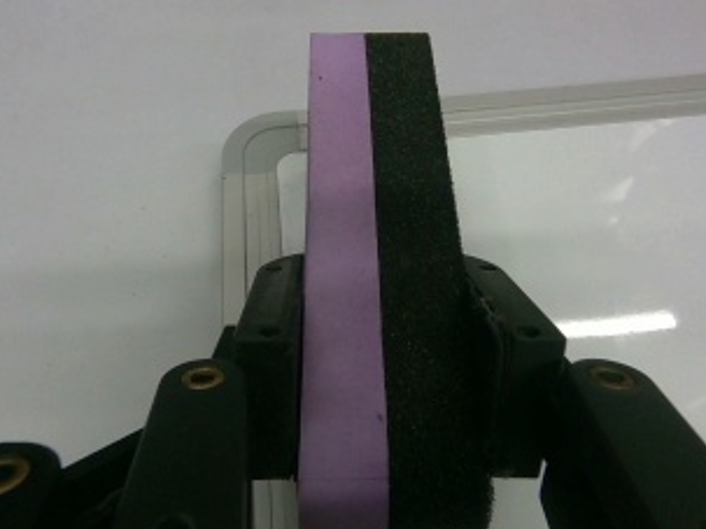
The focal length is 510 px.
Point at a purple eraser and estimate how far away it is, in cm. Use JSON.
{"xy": [343, 464], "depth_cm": 6.8}
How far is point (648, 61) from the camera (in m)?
0.193
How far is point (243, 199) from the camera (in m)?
0.155
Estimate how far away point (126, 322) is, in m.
0.149
